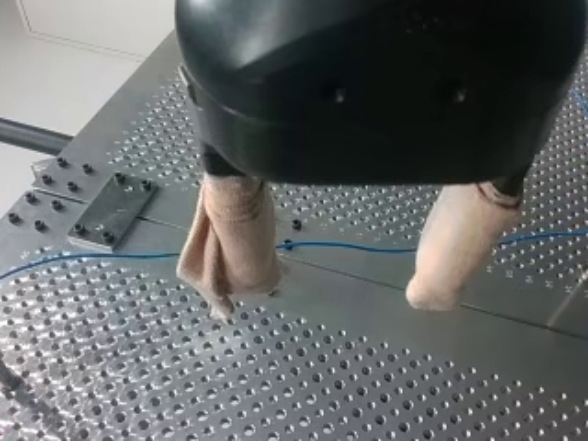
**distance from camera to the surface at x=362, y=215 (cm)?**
60.9 centimeters.

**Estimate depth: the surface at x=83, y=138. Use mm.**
665 millimeters.

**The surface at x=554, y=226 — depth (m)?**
0.613 meters.

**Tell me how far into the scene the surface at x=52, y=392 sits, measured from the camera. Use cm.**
45.1 centimeters.

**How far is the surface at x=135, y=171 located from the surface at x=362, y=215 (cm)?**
25.8 centimeters.

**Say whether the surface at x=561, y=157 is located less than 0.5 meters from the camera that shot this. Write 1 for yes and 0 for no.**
0

